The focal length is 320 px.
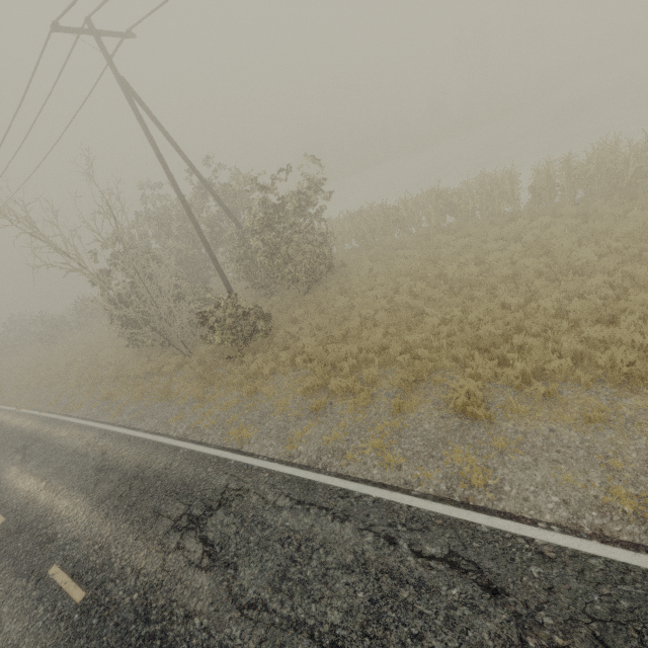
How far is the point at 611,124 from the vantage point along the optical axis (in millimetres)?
20562

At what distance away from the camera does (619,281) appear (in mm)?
8469

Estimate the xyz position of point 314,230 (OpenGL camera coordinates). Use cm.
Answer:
(-48, 470, -1625)

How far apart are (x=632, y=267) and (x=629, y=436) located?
5.63 metres

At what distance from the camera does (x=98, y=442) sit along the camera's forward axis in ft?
38.4

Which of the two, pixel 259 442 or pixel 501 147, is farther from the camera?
pixel 501 147

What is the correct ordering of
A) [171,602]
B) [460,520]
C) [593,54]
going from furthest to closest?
1. [593,54]
2. [171,602]
3. [460,520]

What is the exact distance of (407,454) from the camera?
679cm

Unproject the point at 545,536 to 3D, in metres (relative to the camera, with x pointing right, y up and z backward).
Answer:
(3.20, -3.06, -4.68)

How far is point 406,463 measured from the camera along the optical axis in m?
6.62

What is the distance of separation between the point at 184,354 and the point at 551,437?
14.2m

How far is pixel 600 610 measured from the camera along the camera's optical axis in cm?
387

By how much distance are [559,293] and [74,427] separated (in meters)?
18.3

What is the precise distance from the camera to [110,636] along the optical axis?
5.78 metres

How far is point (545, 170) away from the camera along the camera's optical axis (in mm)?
13164

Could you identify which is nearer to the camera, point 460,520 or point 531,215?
point 460,520

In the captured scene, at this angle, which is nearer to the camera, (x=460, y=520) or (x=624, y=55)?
(x=460, y=520)

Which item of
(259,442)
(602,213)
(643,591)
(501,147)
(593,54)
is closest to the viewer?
(643,591)

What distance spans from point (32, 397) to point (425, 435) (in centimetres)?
2340

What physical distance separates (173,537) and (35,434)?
39.5ft

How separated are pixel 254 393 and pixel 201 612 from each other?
5.79 meters

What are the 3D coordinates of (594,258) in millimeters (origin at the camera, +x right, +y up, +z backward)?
(7576, 1827, -9062)

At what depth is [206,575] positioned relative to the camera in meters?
6.04
